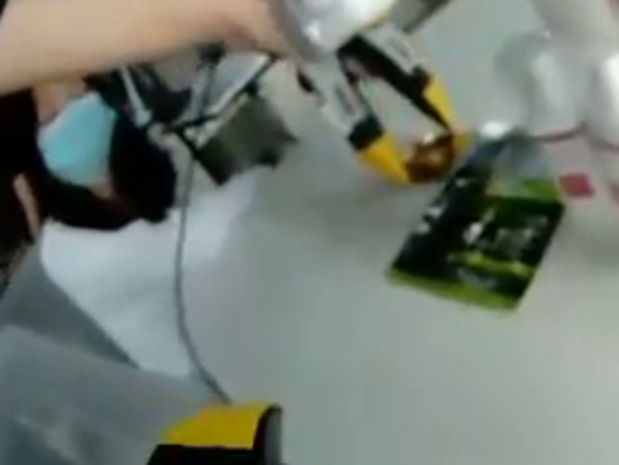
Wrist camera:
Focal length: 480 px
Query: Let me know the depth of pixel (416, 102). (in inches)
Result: ~15.8 in
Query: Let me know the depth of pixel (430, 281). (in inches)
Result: ~11.6 in
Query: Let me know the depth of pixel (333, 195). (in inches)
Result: ~19.2 in
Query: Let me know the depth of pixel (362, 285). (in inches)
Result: ~13.5 in
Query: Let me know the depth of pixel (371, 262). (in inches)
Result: ~14.0 in
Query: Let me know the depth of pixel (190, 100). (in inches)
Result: ~33.6 in
